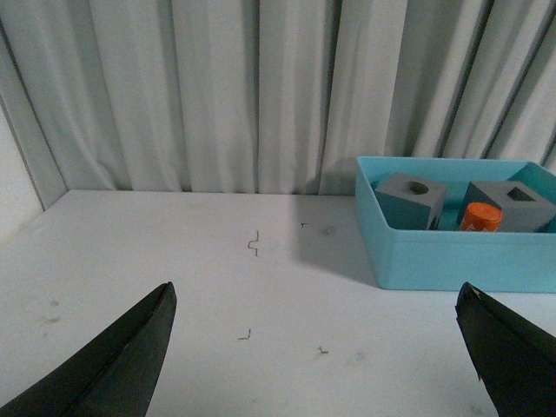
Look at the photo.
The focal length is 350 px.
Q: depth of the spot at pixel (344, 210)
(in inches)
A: Approximately 25.6 in
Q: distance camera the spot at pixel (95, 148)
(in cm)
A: Approximately 64.1 cm
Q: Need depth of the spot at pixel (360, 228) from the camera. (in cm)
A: Approximately 59.1 cm
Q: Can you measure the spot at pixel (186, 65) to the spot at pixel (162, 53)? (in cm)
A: Approximately 4.4 cm
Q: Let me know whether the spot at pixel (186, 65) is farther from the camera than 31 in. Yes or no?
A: No
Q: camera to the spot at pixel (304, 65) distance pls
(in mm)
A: Approximately 555 mm
